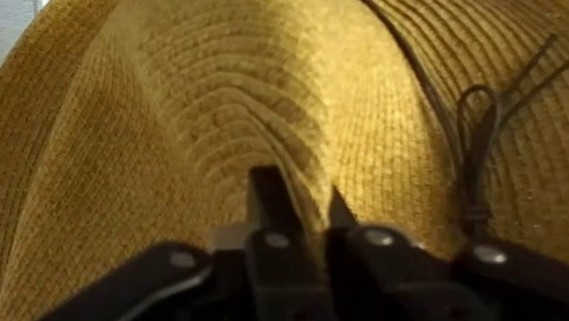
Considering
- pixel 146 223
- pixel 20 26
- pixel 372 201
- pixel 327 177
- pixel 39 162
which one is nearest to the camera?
pixel 327 177

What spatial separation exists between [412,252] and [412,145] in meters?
0.069

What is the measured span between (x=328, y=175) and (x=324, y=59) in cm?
3.5

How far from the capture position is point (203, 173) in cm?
18.2

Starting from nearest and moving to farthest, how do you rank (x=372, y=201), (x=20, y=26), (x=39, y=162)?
(x=372, y=201) → (x=39, y=162) → (x=20, y=26)

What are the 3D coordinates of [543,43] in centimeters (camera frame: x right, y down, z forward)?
(7.3, -3.4, 20.6)

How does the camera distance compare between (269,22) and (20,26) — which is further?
(20,26)

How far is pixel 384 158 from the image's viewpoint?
188 mm

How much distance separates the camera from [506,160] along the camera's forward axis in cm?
20.2

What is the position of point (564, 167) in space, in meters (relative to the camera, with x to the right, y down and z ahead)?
(0.074, 0.001, 0.197)

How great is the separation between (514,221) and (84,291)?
12.9 centimetres

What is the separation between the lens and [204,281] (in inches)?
4.69

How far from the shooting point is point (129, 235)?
207mm

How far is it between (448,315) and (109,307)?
51 millimetres

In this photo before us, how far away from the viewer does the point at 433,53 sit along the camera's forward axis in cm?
20.9

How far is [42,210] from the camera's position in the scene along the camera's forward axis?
21.9 cm

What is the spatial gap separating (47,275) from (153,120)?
65mm

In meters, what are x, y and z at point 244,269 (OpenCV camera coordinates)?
(-0.008, 0.020, 0.127)

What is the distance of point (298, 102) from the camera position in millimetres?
169

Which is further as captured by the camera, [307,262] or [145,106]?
[145,106]

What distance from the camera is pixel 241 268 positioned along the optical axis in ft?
0.421

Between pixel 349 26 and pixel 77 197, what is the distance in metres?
0.102

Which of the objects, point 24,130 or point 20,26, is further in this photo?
point 20,26
